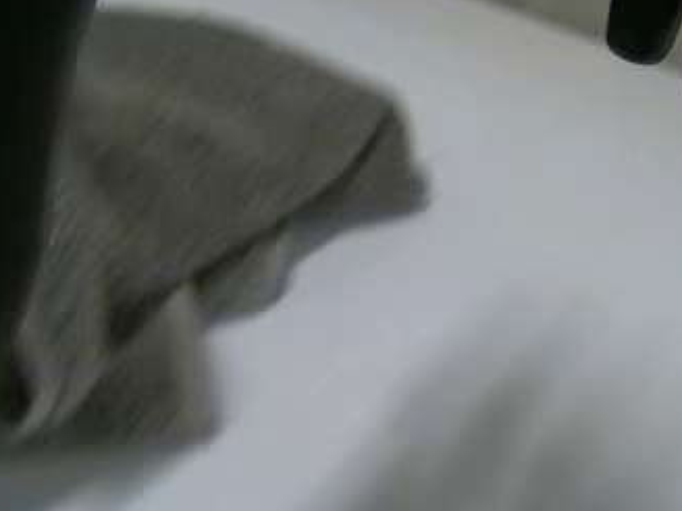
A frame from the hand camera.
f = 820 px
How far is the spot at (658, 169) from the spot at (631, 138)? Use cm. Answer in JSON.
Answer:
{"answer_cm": 3.9}
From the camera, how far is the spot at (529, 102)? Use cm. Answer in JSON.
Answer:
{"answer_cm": 51.2}
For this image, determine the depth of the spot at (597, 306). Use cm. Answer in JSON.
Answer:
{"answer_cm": 35.1}
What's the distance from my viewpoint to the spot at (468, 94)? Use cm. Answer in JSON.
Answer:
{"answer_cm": 51.0}
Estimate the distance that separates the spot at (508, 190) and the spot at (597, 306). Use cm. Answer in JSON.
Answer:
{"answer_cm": 8.3}
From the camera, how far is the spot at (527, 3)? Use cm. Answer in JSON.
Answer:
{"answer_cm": 72.2}
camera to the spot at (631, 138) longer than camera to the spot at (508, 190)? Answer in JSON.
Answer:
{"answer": true}
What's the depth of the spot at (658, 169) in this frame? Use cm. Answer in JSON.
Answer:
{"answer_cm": 45.6}
